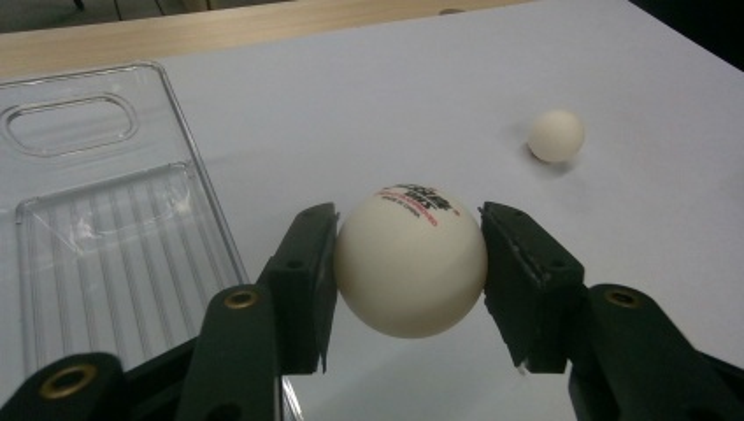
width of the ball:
3.3 cm
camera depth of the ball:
7.3 cm
